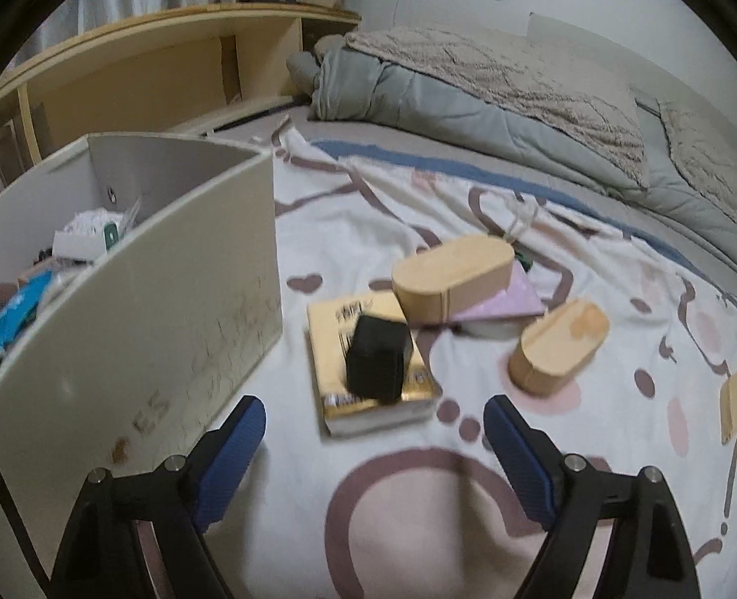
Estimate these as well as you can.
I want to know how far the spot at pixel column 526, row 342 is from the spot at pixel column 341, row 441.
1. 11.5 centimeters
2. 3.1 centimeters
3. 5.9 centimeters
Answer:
1.
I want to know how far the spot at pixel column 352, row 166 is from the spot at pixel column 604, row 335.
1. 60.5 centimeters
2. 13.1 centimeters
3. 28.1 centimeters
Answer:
3.
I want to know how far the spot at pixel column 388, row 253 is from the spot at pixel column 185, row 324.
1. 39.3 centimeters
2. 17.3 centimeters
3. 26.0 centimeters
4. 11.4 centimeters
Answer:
2.
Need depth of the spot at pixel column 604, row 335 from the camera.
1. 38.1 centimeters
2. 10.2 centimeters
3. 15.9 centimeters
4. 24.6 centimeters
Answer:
3.
